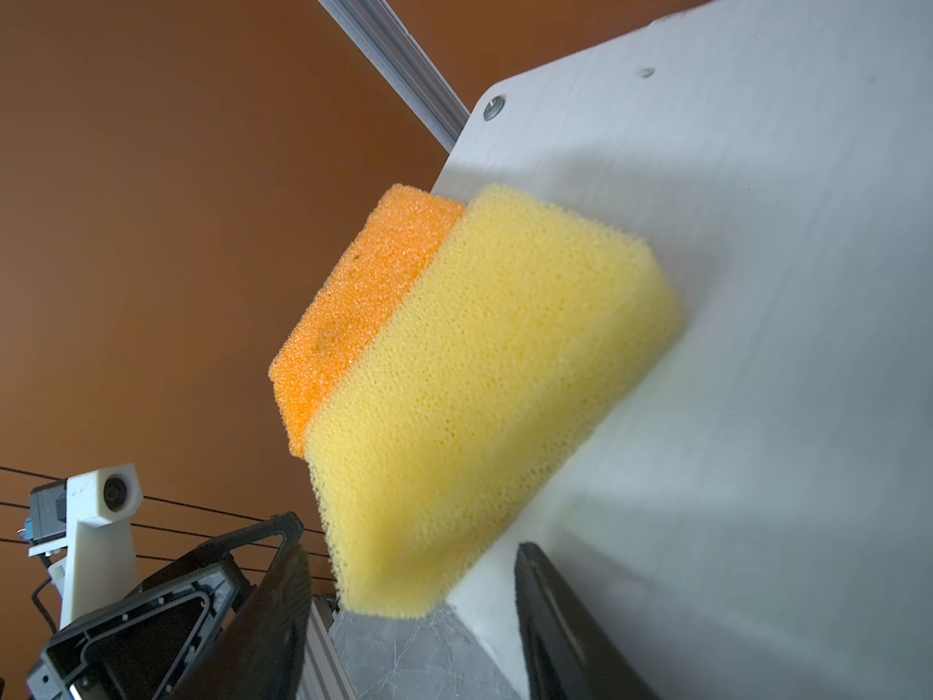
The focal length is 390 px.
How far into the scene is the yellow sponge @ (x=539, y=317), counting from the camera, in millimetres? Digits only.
97
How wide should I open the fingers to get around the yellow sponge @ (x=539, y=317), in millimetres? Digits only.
68
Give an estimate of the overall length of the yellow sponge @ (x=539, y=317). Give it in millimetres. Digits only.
108
